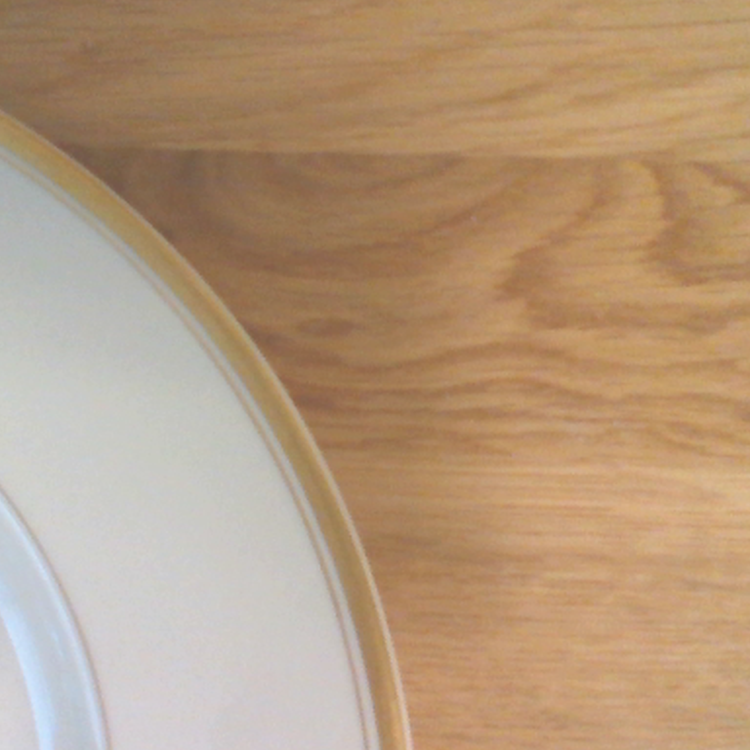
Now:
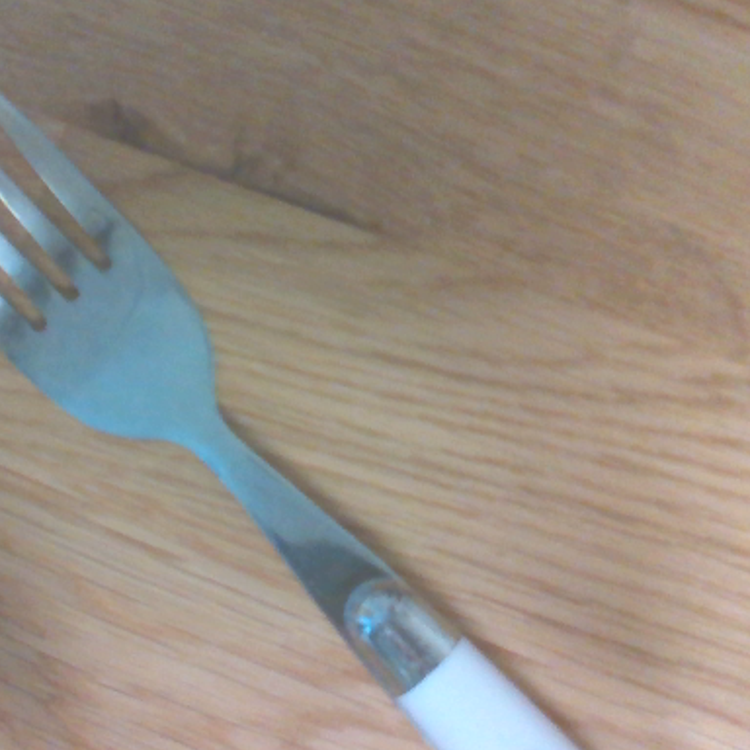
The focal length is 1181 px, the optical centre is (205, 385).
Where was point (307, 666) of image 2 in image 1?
out of view
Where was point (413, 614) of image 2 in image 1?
out of view
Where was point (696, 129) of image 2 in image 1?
out of view
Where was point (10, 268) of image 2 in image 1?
out of view
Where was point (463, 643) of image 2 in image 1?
out of view
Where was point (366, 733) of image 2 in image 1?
out of view
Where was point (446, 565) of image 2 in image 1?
out of view
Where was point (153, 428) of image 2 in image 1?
out of view
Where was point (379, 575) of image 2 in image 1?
out of view
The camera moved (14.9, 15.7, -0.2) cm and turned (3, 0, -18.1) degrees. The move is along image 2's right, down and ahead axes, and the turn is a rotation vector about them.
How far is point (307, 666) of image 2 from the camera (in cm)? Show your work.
In image 1: out of view, so can't triangulate
Depth ~ 17.2 cm
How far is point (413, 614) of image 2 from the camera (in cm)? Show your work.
In image 1: out of view, so can't triangulate
Depth ~ 16.3 cm
